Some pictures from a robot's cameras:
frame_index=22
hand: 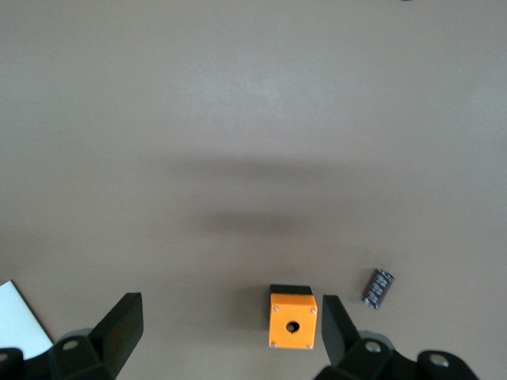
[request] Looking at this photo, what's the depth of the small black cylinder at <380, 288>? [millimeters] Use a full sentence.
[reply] By my estimate, the small black cylinder at <380, 288> is 511 millimetres from the camera.
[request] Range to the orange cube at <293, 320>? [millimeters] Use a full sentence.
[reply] The camera sees the orange cube at <293, 320> at a depth of 484 millimetres.
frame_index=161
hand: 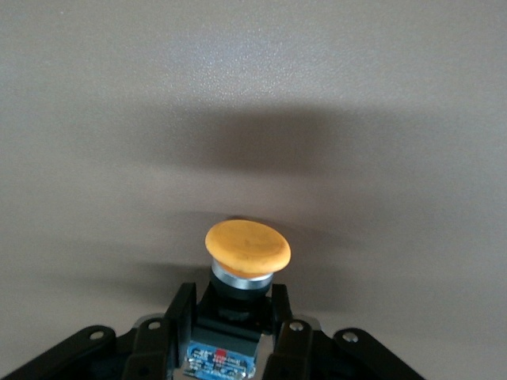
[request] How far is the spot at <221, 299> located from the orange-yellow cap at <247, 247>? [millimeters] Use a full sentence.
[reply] Measured point to point, the spot at <221, 299> and the orange-yellow cap at <247, 247> are 28 millimetres apart.
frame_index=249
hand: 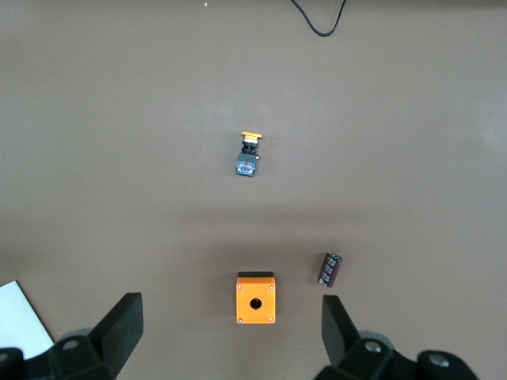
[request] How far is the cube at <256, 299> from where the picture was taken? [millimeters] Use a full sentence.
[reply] The camera depth at the cube at <256, 299> is 575 millimetres.
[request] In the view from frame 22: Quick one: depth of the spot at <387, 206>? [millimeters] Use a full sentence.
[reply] The spot at <387, 206> is at a depth of 507 millimetres.
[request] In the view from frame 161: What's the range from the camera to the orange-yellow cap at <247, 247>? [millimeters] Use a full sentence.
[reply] The orange-yellow cap at <247, 247> has a depth from the camera of 131 millimetres.
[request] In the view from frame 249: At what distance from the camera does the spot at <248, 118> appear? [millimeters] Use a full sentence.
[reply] In camera coordinates, the spot at <248, 118> has a depth of 594 millimetres.
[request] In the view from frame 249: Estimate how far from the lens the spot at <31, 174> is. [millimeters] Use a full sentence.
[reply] The spot at <31, 174> has a depth from the camera of 604 millimetres.
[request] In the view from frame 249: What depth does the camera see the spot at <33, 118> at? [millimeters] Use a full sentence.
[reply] The spot at <33, 118> sits 593 millimetres from the camera.
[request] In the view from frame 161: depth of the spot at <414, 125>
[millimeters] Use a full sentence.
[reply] The range from the camera to the spot at <414, 125> is 143 millimetres.
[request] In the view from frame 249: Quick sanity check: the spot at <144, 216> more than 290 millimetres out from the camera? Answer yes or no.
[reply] yes
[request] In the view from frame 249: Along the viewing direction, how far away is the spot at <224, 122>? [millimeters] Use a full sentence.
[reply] The range from the camera to the spot at <224, 122> is 595 millimetres.
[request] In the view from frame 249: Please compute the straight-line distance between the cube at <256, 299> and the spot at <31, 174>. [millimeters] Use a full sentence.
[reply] The direct distance between the cube at <256, 299> and the spot at <31, 174> works out to 507 millimetres.
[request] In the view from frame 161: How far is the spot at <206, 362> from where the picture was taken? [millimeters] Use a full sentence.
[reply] The distance between the lens and the spot at <206, 362> is 145 millimetres.
